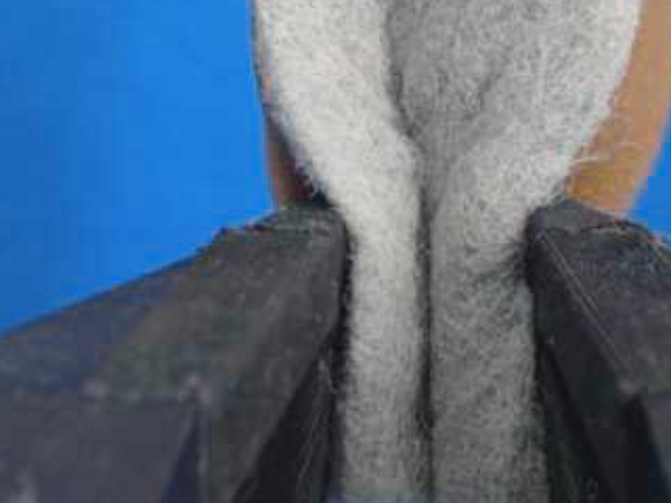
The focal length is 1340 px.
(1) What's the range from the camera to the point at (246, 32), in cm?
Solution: Roughly 30.7 cm.
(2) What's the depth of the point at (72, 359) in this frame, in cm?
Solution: Roughly 10.6 cm.
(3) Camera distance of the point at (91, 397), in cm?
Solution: Roughly 9.6 cm.
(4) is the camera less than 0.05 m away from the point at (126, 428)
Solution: No.
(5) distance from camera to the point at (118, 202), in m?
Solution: Roughly 0.301 m.
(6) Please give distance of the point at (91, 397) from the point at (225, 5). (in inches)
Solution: Roughly 8.8 in.
